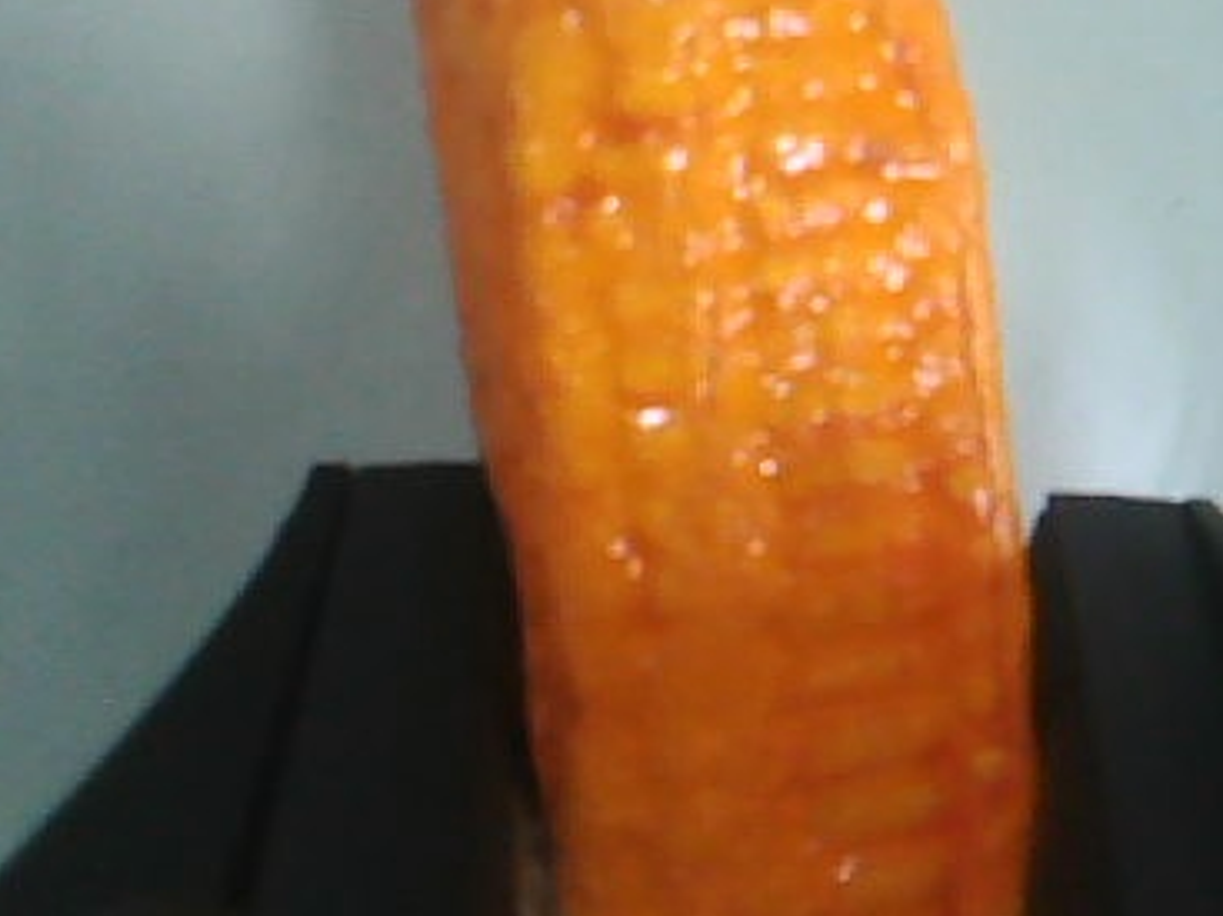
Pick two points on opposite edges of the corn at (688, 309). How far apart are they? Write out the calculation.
Real span ≈ 3.3 cm
Edges: (465, 334), (991, 277)
Span in the image = √((991 - 465)² + (334 - 277)²) = 529 px
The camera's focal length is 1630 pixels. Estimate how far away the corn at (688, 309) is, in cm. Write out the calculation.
Depth = focal length · real span / span in the image = 1630 · 3.3 / 529 = 10.2 cm
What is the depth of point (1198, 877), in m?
0.082
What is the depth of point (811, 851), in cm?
9.5
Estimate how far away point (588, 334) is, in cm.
9.4
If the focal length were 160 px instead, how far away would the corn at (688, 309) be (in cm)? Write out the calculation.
Depth = focal length · real span / span in the image = 160 · 3.3 / 529 = 1.0 cm
